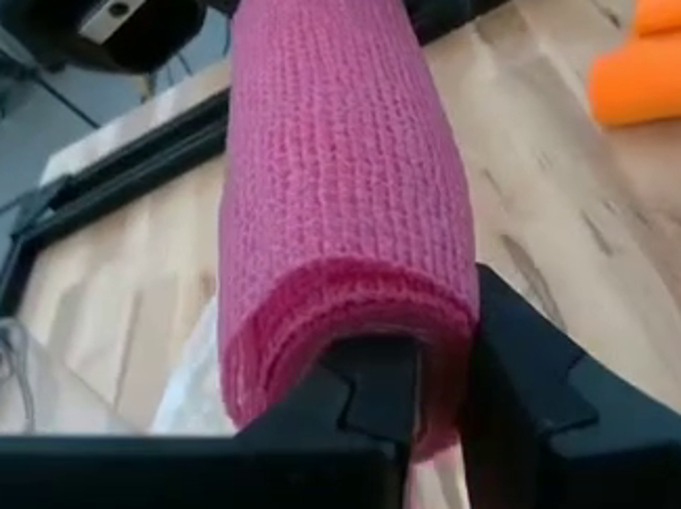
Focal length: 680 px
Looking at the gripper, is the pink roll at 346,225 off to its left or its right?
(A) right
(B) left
(B) left
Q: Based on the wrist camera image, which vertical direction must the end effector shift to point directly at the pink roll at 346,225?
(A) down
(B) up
(B) up
